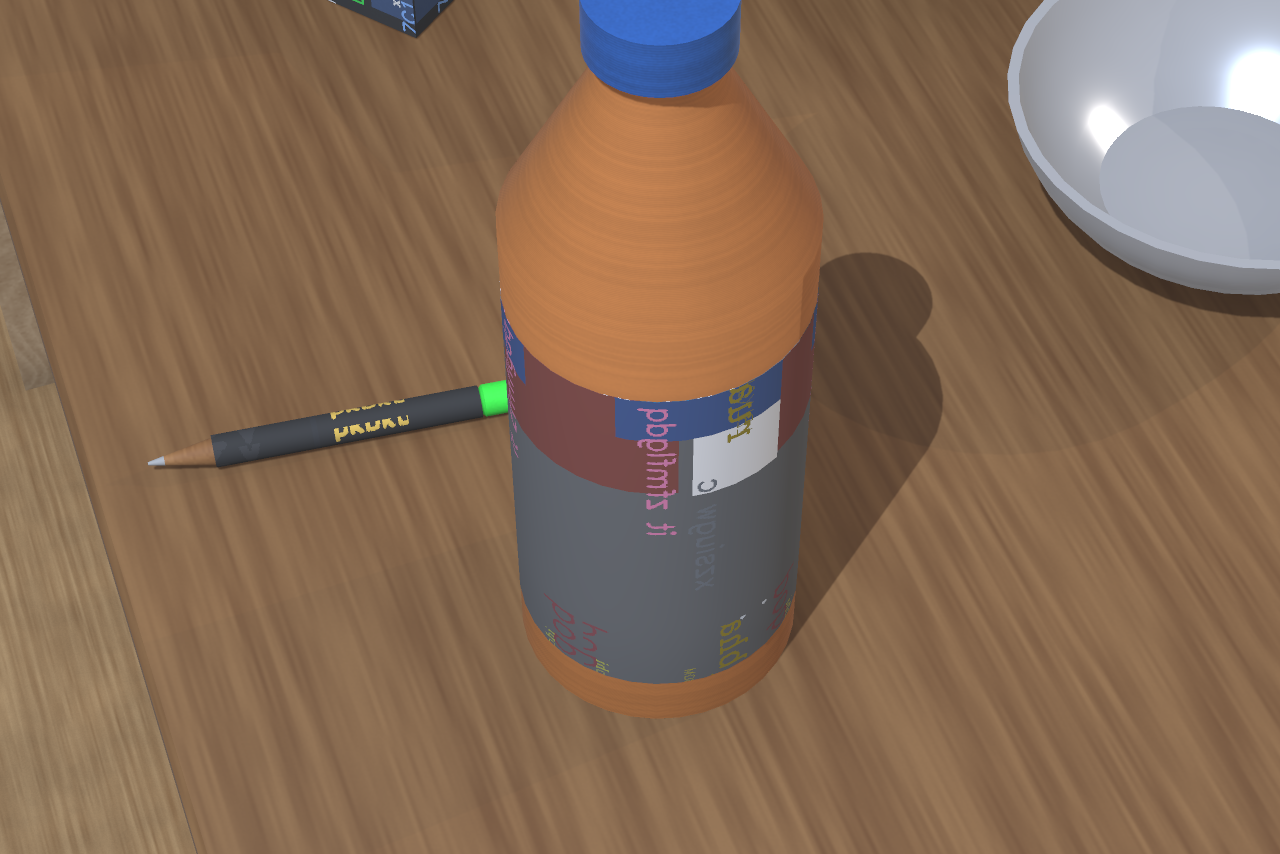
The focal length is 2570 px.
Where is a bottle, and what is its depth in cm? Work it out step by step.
Location: (659, 365)
Opposite edges: (505, 359), (812, 359)
Size in pixels = 812 − 505 = 307 px
Actual size ≈ 6.4 cm
Distance = focal length × actual size / size in pixels = 2570 × 6.4 / 307 = 53.6 cm
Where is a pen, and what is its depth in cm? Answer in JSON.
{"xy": [343, 427], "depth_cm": 65.2}
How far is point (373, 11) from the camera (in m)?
0.75
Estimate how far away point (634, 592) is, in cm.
56.6
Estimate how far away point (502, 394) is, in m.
0.66
